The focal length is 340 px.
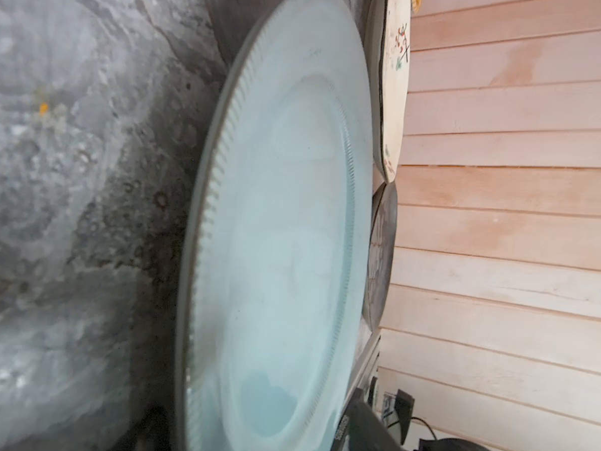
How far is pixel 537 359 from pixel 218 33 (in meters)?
0.675

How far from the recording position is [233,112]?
7.5cm

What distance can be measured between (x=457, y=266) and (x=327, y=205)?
1.616 feet

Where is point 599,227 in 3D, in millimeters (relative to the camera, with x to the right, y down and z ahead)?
(434, 2, 562)

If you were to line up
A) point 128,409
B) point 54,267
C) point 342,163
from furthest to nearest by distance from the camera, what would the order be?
point 342,163 > point 128,409 > point 54,267

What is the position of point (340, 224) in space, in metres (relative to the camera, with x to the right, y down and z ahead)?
(0.025, 0.000, 0.230)

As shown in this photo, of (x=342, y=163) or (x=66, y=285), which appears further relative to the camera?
(x=342, y=163)

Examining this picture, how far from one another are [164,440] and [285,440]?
9.7cm

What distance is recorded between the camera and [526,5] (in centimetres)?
58.3

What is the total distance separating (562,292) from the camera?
57.6 centimetres

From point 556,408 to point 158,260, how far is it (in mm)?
706

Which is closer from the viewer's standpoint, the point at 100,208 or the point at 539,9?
the point at 100,208

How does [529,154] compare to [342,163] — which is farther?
[529,154]

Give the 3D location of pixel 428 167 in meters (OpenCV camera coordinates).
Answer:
(0.218, -0.095, 0.628)

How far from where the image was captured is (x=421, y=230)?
0.634m

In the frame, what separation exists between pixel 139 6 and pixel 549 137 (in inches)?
25.79

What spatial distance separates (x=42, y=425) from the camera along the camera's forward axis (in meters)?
0.060

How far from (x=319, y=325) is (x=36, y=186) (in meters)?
0.179

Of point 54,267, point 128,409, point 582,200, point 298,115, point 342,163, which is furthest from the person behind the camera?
point 582,200

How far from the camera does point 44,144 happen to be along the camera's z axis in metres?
0.057

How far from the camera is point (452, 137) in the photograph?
24.27 inches

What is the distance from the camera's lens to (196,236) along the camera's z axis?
0.066 meters

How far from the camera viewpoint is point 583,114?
22.22 inches
